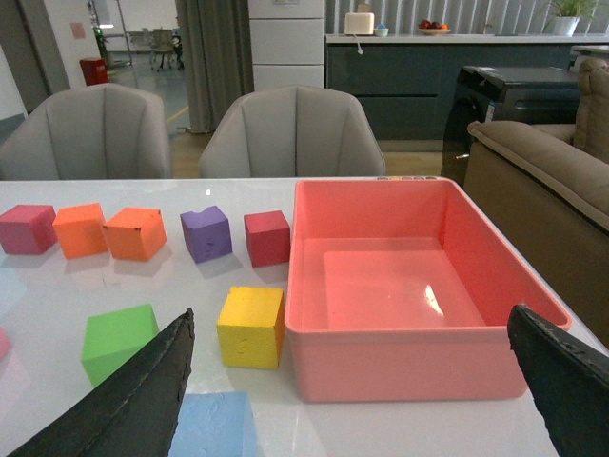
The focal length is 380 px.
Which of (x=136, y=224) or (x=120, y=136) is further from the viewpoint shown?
(x=120, y=136)

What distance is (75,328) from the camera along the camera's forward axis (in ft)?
1.518

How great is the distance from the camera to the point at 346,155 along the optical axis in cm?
101.3

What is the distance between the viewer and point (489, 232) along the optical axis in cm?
45.7

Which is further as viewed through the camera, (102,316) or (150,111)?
(150,111)

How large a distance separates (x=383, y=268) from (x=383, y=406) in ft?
0.741

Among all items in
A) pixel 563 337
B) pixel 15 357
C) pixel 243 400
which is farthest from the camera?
pixel 15 357

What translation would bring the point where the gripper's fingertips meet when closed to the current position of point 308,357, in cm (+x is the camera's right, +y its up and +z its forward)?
(-0.5, -8.5, 22.6)

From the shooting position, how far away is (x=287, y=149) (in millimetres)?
1048

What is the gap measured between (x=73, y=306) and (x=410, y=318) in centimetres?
44.0

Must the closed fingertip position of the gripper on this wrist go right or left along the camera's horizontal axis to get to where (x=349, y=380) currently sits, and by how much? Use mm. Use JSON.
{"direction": "right", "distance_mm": 33}

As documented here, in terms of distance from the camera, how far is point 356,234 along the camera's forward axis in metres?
0.629

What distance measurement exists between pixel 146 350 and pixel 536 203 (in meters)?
1.414

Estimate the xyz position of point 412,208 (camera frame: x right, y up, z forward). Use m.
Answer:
(0.171, 0.039, 0.605)

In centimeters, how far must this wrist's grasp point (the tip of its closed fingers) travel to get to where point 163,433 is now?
4.8

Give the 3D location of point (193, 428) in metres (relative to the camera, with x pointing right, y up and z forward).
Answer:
(-0.083, -0.146, 0.280)

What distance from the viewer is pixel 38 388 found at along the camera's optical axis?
389 millimetres

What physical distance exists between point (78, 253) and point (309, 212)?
36.9 centimetres

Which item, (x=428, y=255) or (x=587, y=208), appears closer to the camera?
(x=428, y=255)

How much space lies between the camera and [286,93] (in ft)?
3.379

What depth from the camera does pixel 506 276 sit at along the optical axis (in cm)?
41.5

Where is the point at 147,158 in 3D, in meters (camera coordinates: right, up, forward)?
(-0.405, 0.193, 0.973)

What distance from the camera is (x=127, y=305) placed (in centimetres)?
50.1

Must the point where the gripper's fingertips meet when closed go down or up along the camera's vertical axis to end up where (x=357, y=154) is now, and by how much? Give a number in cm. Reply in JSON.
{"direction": "up", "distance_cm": 22.7}

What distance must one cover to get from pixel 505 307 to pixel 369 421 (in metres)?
0.195

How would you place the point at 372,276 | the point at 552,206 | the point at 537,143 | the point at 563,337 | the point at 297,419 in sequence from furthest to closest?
the point at 537,143
the point at 552,206
the point at 372,276
the point at 297,419
the point at 563,337
